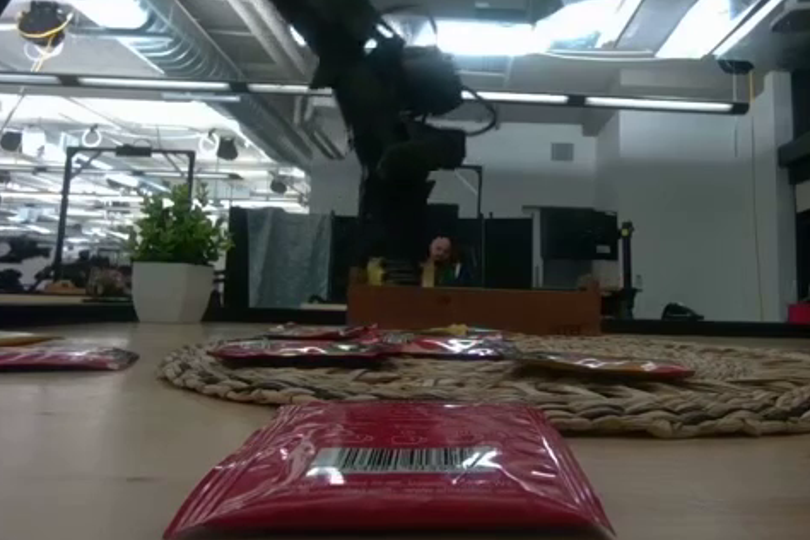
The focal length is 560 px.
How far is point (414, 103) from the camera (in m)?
0.59
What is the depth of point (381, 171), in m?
0.49
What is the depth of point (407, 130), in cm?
56.0
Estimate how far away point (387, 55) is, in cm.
57.6
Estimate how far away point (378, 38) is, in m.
0.55
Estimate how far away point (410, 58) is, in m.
0.59
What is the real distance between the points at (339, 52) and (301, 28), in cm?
4.3
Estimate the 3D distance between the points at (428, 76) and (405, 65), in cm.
2.5
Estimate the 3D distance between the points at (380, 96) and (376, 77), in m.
0.02
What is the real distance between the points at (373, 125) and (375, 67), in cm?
6.3
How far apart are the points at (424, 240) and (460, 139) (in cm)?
11.1
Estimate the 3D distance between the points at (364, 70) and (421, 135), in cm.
11.5
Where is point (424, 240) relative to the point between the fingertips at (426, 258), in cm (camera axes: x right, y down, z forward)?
-0.1, -1.9, -0.6
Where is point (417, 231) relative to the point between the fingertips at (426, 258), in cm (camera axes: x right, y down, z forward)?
-0.8, -2.7, -1.0
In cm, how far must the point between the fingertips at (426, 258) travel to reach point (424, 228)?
3.2
